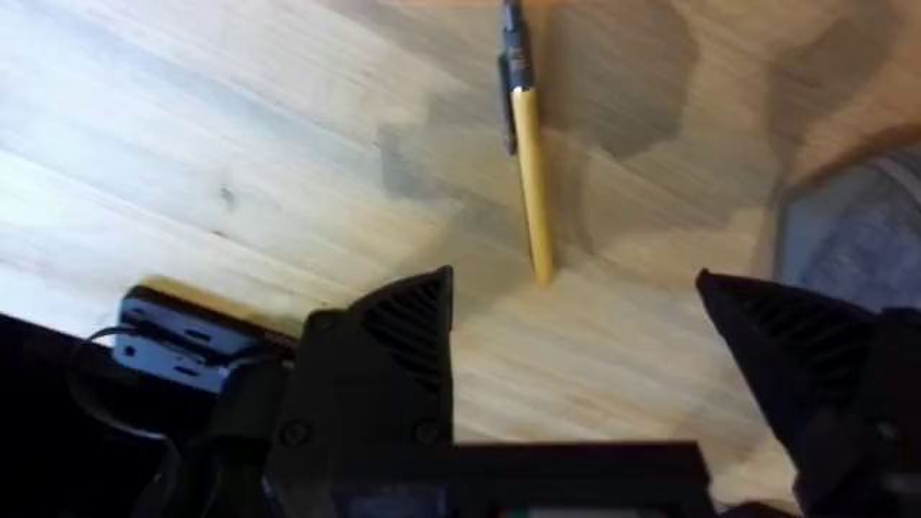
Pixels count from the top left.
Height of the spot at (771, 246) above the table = 0.00 m
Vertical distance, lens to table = 0.23 m
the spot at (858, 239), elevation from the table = 0.04 m
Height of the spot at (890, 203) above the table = 0.04 m
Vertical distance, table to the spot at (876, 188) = 0.03 m
